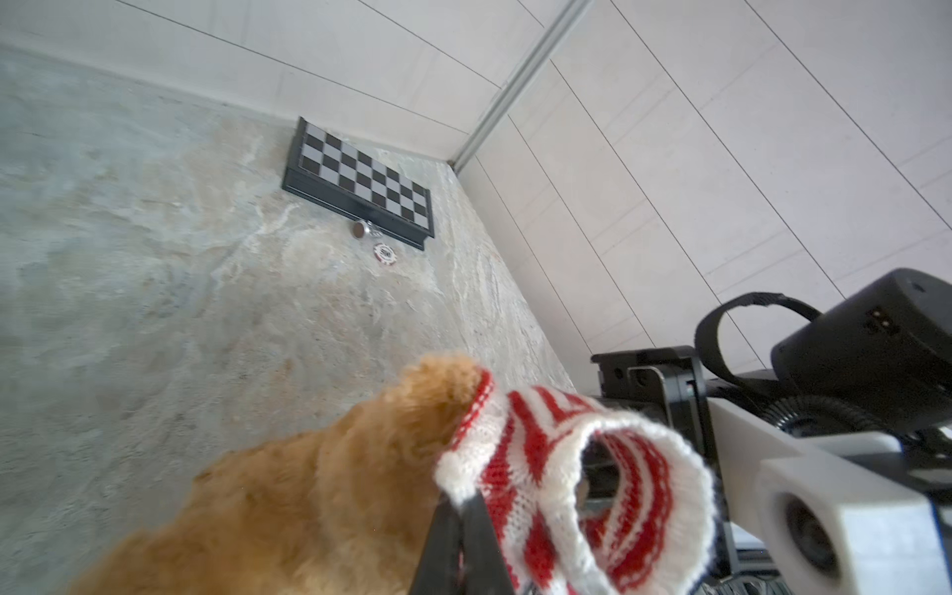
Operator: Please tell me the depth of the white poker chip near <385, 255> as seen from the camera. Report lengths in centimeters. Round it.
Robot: 55 cm
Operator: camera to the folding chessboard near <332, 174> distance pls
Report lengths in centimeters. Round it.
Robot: 52 cm
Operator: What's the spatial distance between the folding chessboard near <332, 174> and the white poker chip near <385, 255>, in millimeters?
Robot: 138 mm
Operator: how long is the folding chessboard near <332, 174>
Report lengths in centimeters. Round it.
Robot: 25 cm
